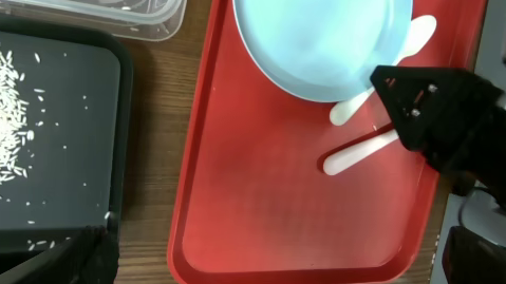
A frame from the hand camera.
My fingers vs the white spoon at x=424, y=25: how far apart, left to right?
Probably 150 millimetres to the right.

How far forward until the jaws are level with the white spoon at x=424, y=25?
Around 294 millimetres forward.

